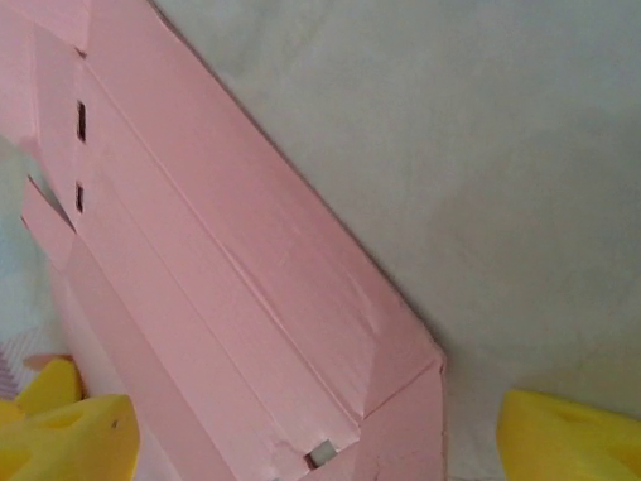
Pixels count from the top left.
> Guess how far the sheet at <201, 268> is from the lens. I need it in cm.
That's 15.9 centimetres.
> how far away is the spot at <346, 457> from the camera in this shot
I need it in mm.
About 136 millimetres.
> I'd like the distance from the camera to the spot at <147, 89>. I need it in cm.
Looks like 14.6 centimetres.
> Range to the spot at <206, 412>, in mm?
That's 197 millimetres.
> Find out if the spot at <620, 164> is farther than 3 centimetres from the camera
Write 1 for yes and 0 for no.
1
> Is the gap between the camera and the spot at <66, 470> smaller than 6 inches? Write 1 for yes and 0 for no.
1
